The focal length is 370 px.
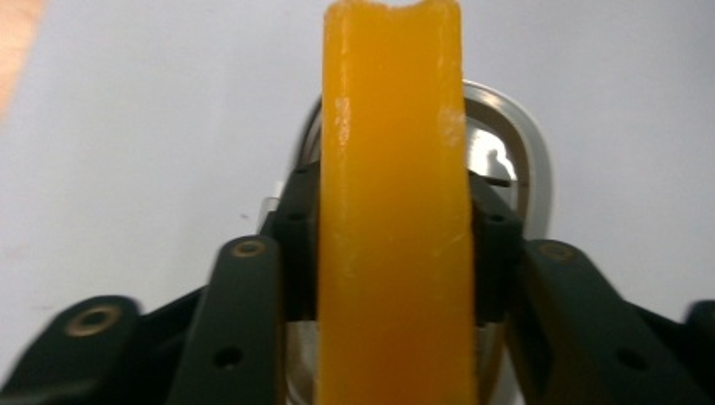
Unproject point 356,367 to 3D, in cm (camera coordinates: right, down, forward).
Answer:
(0.0, 3.2, 7.2)

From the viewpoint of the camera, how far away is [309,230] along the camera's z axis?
8.1 cm

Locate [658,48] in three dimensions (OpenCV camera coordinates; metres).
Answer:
(0.145, -0.075, 0.176)

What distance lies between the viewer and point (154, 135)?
177 millimetres

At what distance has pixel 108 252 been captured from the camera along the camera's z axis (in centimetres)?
17.1

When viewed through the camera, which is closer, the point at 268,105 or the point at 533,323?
the point at 533,323

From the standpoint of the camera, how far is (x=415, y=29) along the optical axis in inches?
3.19

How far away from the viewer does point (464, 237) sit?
0.250ft

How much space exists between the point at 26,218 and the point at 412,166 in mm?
196

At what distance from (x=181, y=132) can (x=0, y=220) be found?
0.311ft

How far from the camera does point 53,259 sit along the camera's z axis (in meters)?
0.171

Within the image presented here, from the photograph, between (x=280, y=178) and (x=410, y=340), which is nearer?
(x=410, y=340)

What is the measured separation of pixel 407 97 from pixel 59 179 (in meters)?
0.183

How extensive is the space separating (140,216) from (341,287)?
14.1 cm

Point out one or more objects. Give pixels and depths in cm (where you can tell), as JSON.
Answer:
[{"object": "orange slab", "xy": [392, 220], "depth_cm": 7.5}, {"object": "silver dish", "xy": [523, 178]}]

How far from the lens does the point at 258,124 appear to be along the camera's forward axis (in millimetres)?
177

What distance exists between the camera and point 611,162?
17.0 cm
